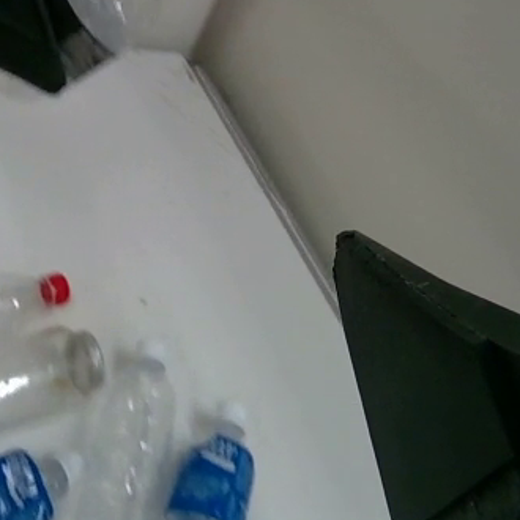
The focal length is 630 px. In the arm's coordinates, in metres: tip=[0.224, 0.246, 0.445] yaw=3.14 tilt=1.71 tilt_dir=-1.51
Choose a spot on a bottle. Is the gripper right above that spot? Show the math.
Bottle: at (210, 500)
Where the gripper would land: below the image
Offset right in the image ≈ 0.205 m
Offset up in the image ≈ 0.097 m
Image right, in the arm's axes = (cos(yaw), sin(yaw)) = (cos(3.14), sin(3.14)) = (-1.000, 0.002)
Image up, in the arm's axes = (-sin(yaw), cos(yaw)) = (-0.002, -1.000)
Move = offset right · image right + offset up · image up = 0.205 · (-1.000, 0.002) + 0.097 · (-0.002, -1.000) = (-0.205, -0.097) m
Target = tip + move = (0.224, 0.246) + (-0.205, -0.097) = (0.019, 0.149) m
Length of the move = √((-0.205)² + (-0.097)²) = 0.227 m
Lined up (within 0.02 m)? 0.227 ≥ 0.02, so no
